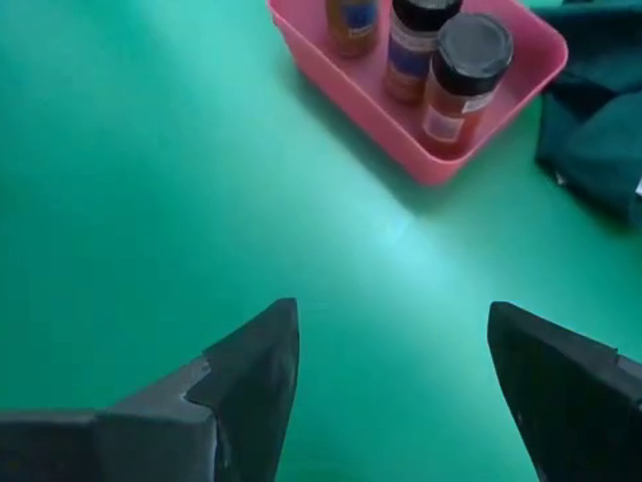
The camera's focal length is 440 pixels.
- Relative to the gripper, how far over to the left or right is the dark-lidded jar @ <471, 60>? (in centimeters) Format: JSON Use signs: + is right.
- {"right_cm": 5.4}
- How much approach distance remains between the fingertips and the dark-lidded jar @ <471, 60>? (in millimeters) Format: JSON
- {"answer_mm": 168}
